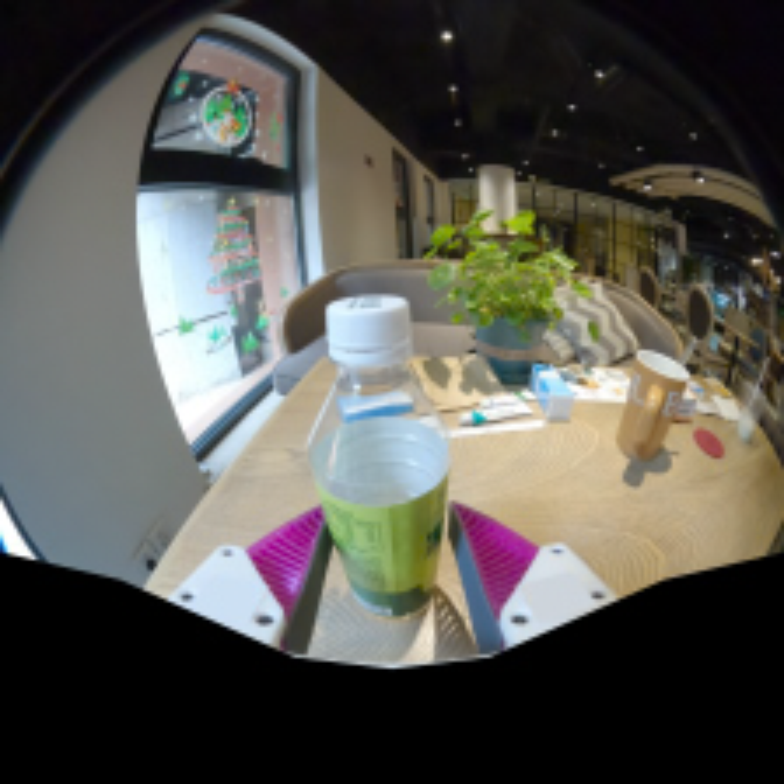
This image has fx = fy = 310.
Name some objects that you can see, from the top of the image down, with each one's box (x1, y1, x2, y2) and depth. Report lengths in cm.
1. potted green plant: [424, 210, 592, 385]; 43.3 cm
2. grey sofa: [273, 259, 682, 396]; 140.1 cm
3. striped cushion: [556, 284, 640, 368]; 108.0 cm
4. small blue white box: [532, 364, 574, 420]; 39.1 cm

